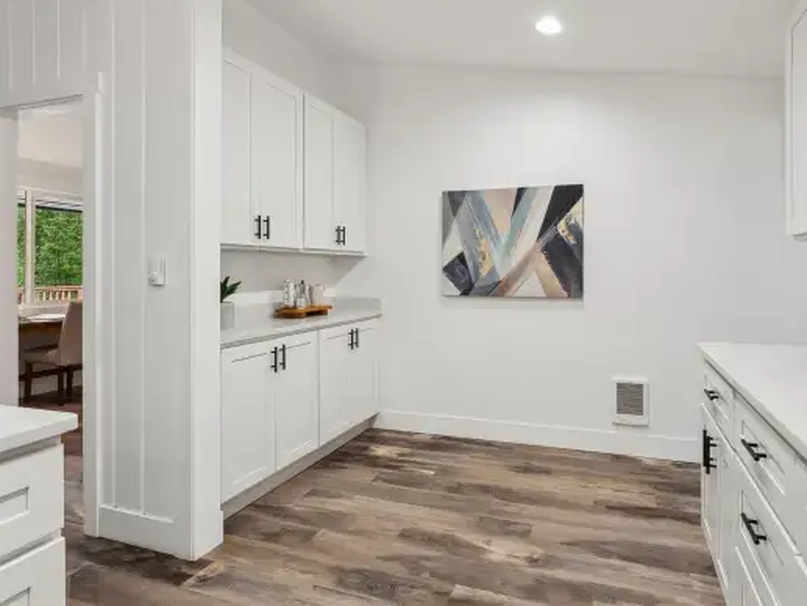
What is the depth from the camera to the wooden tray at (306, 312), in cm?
342.2
